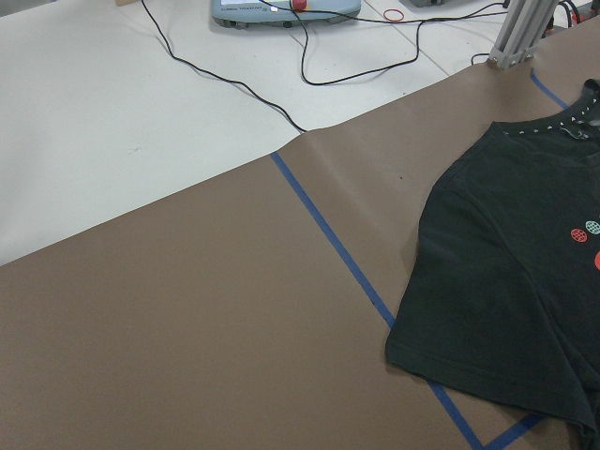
farther from viewpoint the surface at (103, 269) vs the surface at (562, 419): the surface at (103, 269)
farther item, the surface at (133, 198) vs the surface at (532, 330): the surface at (133, 198)
lens-to-surface at (286, 17) distance: 33.4 in
